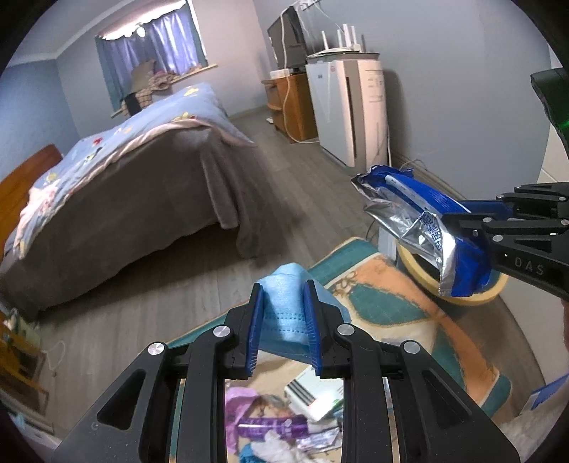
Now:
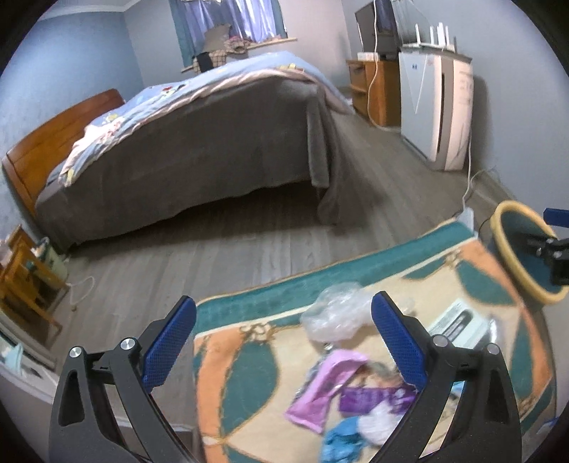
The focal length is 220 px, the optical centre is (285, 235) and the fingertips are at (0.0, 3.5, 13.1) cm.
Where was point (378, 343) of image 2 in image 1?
[271, 379]
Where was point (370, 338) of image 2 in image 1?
[262, 375]
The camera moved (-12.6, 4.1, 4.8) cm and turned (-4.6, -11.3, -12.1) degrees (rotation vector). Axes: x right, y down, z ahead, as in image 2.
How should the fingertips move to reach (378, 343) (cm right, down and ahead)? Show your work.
In image 1: (271, 379)
Lens distortion: too large to triangulate
Depth ~ 23.6 cm
Right of the camera ~ 11.9 cm
Down from the camera ~ 13.8 cm
Offset = (right, down, depth) - fingertips = (11.9, 13.8, 23.6) - (0.0, 3.5, 13.1) = (11.9, 10.3, 10.5) cm
Between the fingers? no
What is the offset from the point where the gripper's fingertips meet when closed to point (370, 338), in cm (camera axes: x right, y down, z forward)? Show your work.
In image 1: (262, 375)
Lens distortion: too large to triangulate
Depth ~ 24.4 cm
Right of the camera ~ 10.9 cm
Down from the camera ~ 13.2 cm
Offset = (right, down, depth) - fingertips = (10.9, 13.2, 24.4) - (0.0, 3.5, 13.1) = (10.9, 9.7, 11.3) cm
Between the fingers? no
